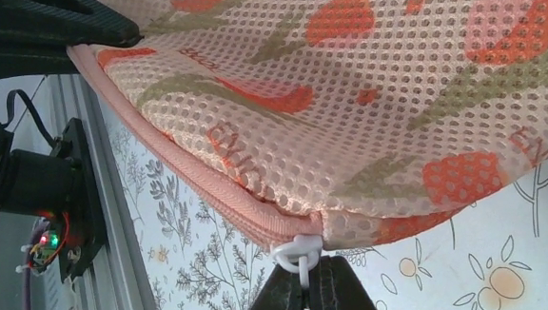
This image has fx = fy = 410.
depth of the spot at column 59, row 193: 16.6 inches
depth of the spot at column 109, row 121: 18.3 inches
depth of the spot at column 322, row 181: 3.3 inches
